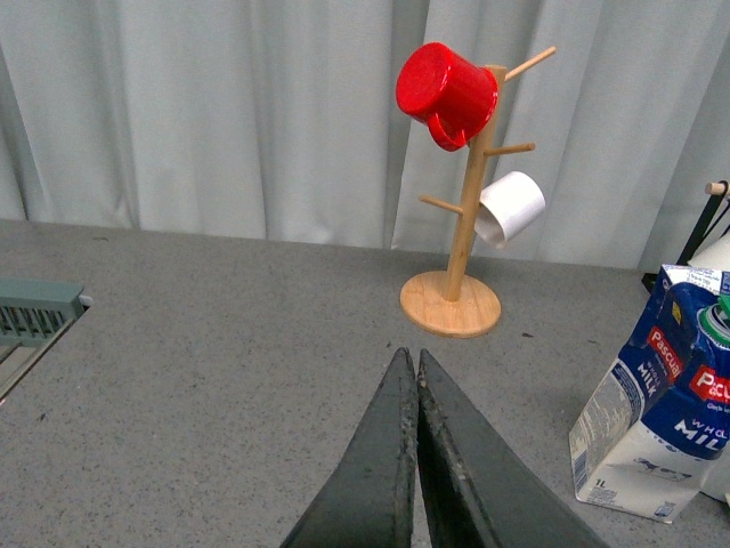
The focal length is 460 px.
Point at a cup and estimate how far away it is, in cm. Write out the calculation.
Pixel: (513, 200)
Opposite edges: (487, 187), (524, 228)
Size in the image = sqrt((524 - 487)^2 + (228 - 187)^2) = 55 px
Actual size ≈ 6.2 cm
Distance = focal length * actual size / size in the image = 460 * 6.2 / 55 = 51.9 cm
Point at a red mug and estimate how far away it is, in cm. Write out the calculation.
Pixel: (447, 91)
Opposite edges: (410, 57), (483, 126)
Size in the image = sqrt((483 - 410)^2 + (126 - 57)^2) = 100 px
Actual size ≈ 9.2 cm
Distance = focal length * actual size / size in the image = 460 * 9.2 / 100 = 42.3 cm
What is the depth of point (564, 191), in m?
0.655
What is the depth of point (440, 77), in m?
0.387
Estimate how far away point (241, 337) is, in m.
0.522
